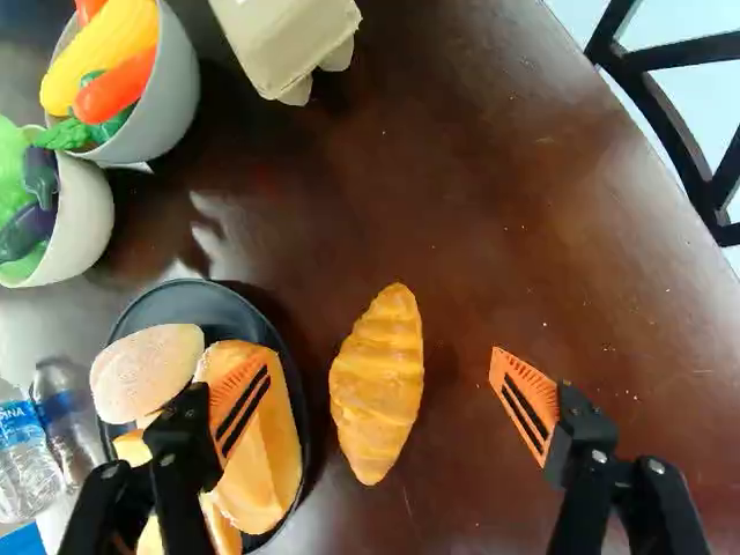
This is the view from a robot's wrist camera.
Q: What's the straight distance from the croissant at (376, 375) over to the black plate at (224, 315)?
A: about 165 mm
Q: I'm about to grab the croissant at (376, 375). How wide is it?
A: about 63 mm
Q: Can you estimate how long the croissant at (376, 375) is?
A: about 129 mm
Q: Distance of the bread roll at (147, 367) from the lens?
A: about 222 mm
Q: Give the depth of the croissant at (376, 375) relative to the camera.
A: about 176 mm
